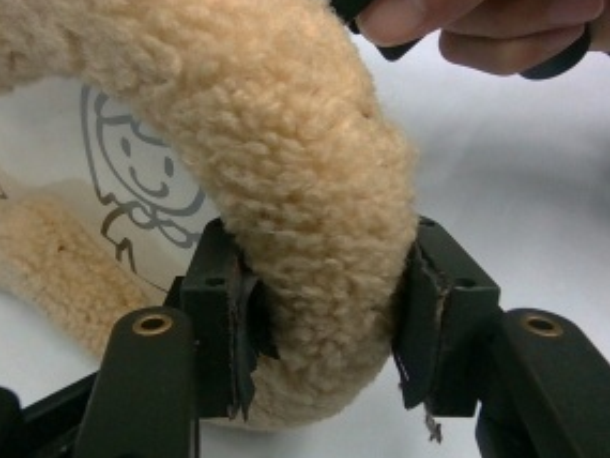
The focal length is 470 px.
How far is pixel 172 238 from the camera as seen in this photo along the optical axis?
12.3 cm

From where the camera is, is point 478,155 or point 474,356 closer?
point 474,356

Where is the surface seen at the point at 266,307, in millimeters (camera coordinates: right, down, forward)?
(-8, 15, 90)

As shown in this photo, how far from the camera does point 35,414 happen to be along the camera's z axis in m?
0.061

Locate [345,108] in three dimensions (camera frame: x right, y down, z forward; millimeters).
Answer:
(7, -20, 79)

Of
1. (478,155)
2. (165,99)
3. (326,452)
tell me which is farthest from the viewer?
(478,155)

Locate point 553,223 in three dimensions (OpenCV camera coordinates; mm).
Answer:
(108, -2, 209)

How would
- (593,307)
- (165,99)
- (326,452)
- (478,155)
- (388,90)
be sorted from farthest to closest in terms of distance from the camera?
(388,90) > (478,155) > (593,307) > (326,452) > (165,99)

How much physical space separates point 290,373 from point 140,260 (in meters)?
0.070

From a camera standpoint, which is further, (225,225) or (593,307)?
(593,307)

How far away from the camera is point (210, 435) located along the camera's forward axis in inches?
5.54

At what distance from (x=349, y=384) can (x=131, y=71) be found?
71 millimetres

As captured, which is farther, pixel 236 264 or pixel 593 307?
pixel 593 307

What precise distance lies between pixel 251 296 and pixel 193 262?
0.043 feet

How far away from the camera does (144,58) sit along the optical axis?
73 mm

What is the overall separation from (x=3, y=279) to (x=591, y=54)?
1.155 ft

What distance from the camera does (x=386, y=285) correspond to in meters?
0.088

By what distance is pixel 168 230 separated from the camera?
0.402 ft

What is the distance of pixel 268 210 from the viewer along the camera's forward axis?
0.080 metres

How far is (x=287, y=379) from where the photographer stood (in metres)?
0.093

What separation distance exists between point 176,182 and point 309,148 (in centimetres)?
4.3

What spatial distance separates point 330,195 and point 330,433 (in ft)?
0.311

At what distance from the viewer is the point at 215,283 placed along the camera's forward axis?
7.7 centimetres
